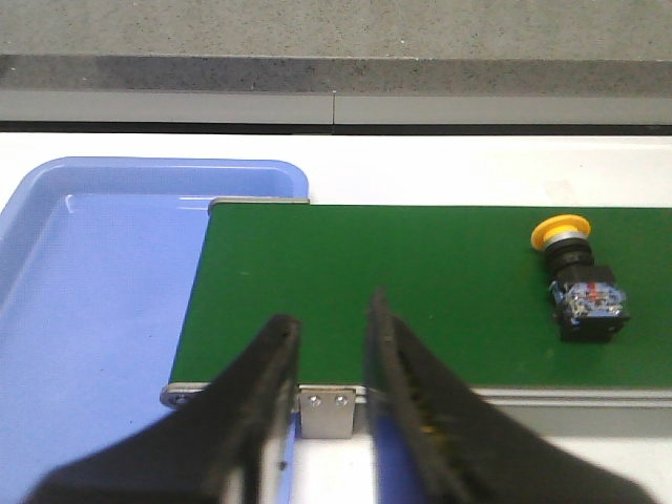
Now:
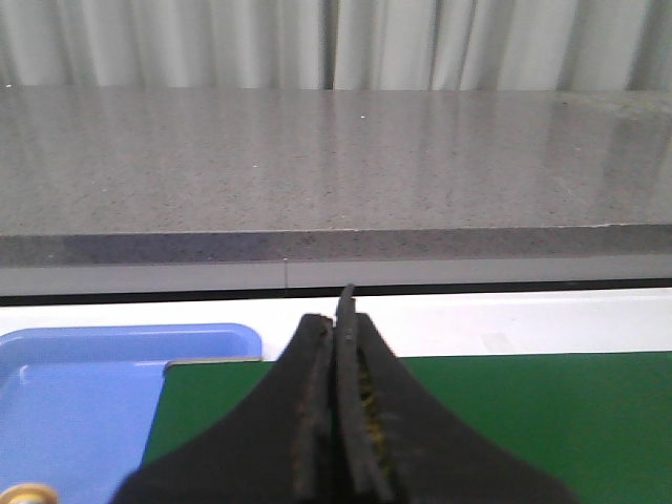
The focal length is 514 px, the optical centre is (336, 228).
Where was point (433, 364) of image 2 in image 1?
[494, 215]
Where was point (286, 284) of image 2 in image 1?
[333, 119]
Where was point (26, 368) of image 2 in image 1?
[71, 197]
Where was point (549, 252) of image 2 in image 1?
[640, 91]
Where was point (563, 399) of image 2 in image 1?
[637, 258]
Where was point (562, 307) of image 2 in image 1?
[641, 155]
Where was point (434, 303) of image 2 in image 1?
[496, 147]
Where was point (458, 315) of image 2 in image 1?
[522, 160]
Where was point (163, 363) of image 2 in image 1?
[208, 199]
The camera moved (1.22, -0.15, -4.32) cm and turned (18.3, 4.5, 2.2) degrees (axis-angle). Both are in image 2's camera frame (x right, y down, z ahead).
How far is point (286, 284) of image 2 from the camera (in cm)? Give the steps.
Same point in image 1: (333, 119)
Lens distortion: small
Corrected for the turn = (333, 119) rotated by (-18.3, -4.5, -2.2) degrees = (292, 286)
Shift in x = 292 - 286 = 6 px, too small to triangulate
Depth ~ 62.2 cm
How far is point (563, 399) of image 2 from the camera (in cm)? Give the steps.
Same point in image 1: (637, 258)
Lens distortion: small
Corrected for the turn = (637, 258) rotated by (-18.3, -4.5, -2.2) degrees = (607, 415)
Shift in x = 607 - 563 = 44 px
Pixels from centre = 607 - 336 = 271 px
Depth = (focal length * move right - pixels from centre * move ahead) / shift = (514 * 1.22 - 271 * (-4.32)) / 44 = (627.08 - (-1170.72)) / 44 = 1797.8 / 44 = 40.9 cm
